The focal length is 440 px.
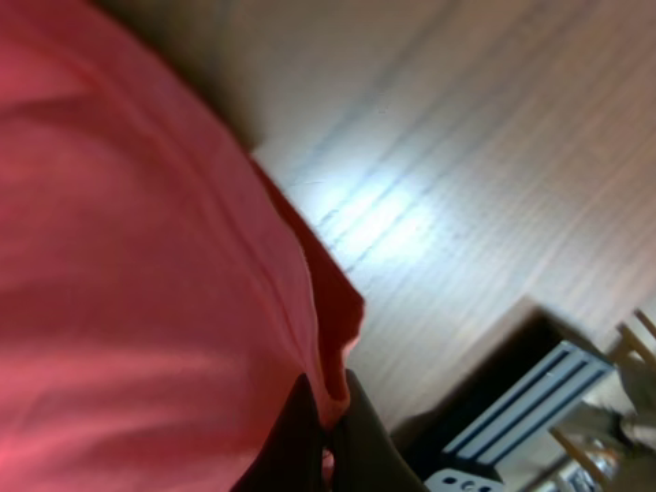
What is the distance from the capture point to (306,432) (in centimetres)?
6.7

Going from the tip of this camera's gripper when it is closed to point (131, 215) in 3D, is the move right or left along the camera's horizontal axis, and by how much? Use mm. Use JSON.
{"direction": "left", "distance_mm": 71}

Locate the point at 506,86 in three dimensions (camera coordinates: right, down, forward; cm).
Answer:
(7.1, -6.3, 17.6)

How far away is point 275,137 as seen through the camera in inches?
6.59

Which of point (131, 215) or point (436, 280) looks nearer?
point (131, 215)

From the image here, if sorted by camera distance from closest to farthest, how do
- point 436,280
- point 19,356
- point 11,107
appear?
point 11,107 < point 19,356 < point 436,280

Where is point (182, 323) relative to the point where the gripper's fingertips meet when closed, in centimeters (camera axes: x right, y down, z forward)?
(-5.9, -0.3, 8.6)

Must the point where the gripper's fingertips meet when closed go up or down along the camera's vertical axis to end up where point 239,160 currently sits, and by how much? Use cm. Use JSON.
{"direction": "up", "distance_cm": 6.4}

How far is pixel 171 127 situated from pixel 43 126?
4.1 centimetres

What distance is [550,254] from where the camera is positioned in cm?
22.9

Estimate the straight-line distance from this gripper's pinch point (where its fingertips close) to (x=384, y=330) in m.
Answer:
0.14

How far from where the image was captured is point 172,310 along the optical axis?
17.9 cm

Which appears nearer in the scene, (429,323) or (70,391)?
(70,391)

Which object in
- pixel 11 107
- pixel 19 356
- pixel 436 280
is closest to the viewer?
pixel 11 107

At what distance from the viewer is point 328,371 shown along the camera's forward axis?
3.62 inches

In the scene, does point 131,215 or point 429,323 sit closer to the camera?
point 131,215

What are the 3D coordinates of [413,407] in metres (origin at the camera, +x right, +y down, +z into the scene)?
(0.052, 0.099, 0.272)

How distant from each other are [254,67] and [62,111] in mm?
65

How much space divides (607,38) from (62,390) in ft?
0.86

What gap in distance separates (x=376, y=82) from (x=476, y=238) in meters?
0.09

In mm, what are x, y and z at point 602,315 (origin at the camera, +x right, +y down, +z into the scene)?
(163, 41, 263)

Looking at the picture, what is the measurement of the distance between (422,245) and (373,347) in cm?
6.5

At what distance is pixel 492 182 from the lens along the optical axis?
198mm

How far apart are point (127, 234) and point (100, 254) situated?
0.01 metres

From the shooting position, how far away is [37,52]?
0.438ft

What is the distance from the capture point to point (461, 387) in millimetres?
271

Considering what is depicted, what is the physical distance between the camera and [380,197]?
190 mm
